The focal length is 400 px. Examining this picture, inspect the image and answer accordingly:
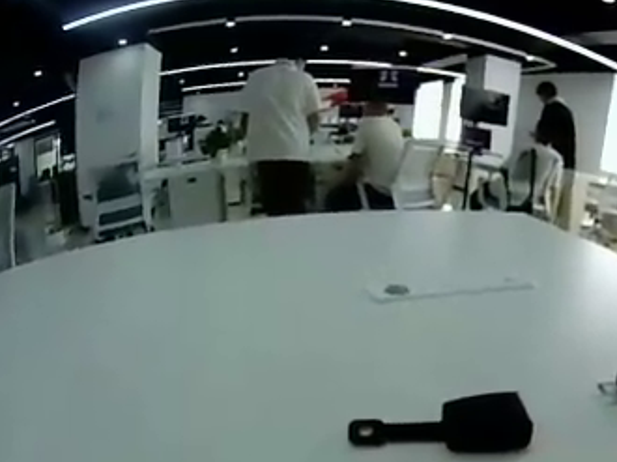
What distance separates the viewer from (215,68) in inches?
249.30

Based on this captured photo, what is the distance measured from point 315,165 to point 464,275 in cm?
275.9

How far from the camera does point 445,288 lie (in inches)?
24.24

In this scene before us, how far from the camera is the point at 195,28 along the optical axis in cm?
520.5

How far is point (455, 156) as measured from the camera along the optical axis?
3853 mm

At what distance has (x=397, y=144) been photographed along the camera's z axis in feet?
9.483

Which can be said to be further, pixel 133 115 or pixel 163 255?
pixel 133 115

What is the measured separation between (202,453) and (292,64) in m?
2.961

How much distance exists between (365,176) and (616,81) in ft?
12.654

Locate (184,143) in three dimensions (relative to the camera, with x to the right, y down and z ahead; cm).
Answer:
(-170.7, -122.3, 510.1)

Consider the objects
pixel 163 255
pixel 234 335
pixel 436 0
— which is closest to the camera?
pixel 234 335

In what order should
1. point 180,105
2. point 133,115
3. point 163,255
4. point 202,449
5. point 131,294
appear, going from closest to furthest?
point 202,449 → point 131,294 → point 163,255 → point 133,115 → point 180,105

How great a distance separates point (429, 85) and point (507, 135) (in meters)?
1.595

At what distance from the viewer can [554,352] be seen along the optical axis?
1.334 ft

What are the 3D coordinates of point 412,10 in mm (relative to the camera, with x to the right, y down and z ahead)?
(1090, -3008, 4611)

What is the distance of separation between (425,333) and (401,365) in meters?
0.082

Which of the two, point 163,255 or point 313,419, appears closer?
point 313,419

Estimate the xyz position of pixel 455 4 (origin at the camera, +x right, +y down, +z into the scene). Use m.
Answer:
(1.456, -2.829, 4.018)

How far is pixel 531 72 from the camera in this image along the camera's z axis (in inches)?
212.03

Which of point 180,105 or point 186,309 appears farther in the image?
point 180,105

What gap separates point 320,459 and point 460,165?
3903 millimetres

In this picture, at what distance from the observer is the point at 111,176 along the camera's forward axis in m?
2.800

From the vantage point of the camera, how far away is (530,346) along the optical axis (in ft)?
1.398
